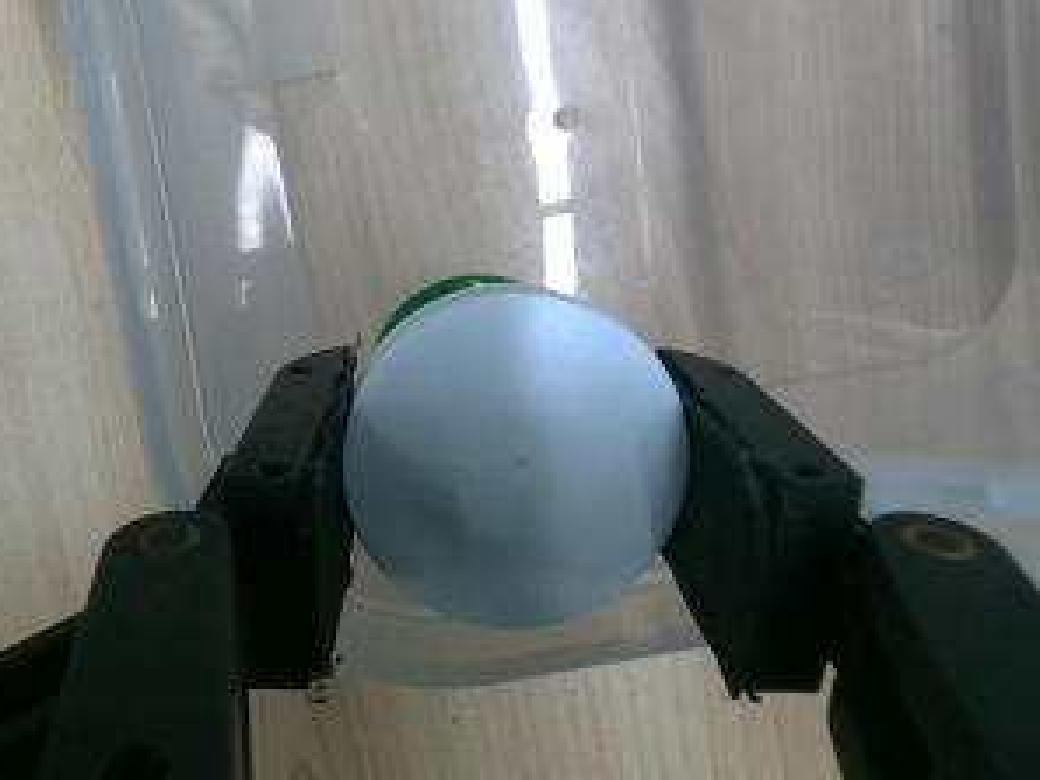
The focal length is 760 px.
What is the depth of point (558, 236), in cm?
18.4
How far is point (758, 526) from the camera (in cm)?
7.3
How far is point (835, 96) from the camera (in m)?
0.18
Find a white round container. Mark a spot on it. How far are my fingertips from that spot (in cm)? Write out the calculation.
Where the fingertips would meet: at (496, 404), depth ≈ 11.2 cm
White round container: at (516, 473), depth ≈ 8.7 cm
Forward = object depth - fingertip depth = 8.7 - 11.2 = -2.5 cm
Right of the fingertips ≈ 0.0 cm
Down from the fingertips ≈ 0.6 cm
Straight-line distance = sqrt(forward^2 + right^2 + down^2) = sqrt((-2.5)^2 + 0.0^2 + 0.6^2) = 2.6 cm
